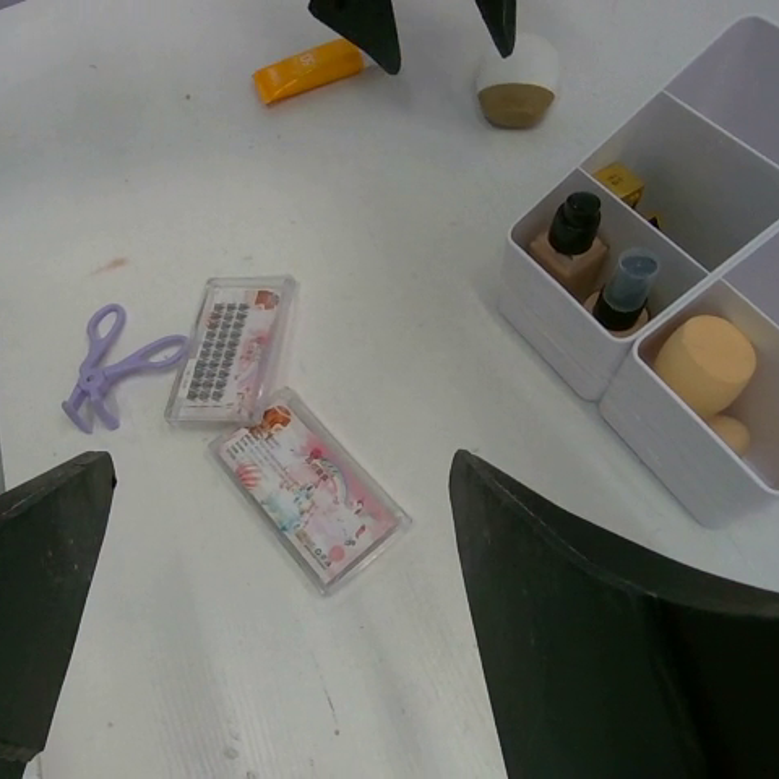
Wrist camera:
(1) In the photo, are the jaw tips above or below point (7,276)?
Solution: Below.
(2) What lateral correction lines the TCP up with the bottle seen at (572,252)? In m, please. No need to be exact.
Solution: Right 0.15 m.
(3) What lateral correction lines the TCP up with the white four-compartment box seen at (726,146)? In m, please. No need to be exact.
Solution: Right 0.21 m.
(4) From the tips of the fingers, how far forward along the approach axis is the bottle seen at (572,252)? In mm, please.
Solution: 194 mm.
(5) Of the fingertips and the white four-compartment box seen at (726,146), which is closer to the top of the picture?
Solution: The white four-compartment box seen at (726,146).
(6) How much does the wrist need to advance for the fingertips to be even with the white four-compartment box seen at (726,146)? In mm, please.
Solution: 216 mm.
